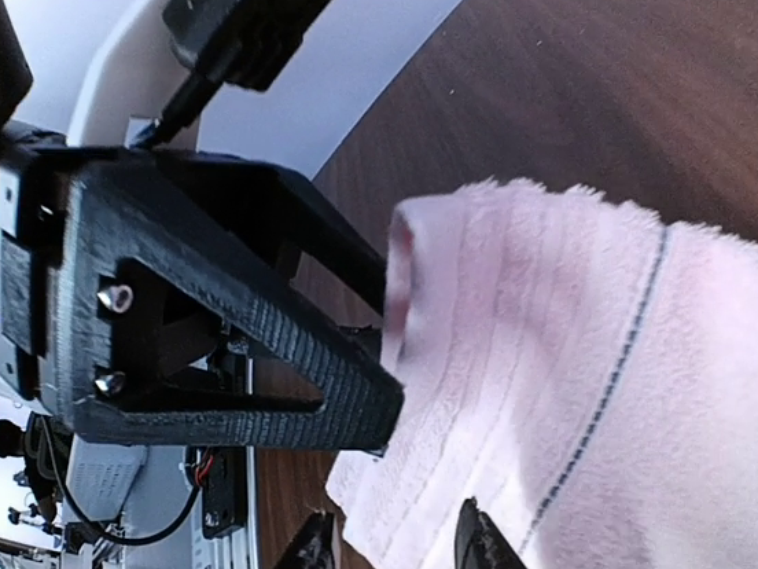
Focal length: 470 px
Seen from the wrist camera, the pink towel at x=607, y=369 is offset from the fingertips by 6cm right.
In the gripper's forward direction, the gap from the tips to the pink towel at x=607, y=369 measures 4cm.
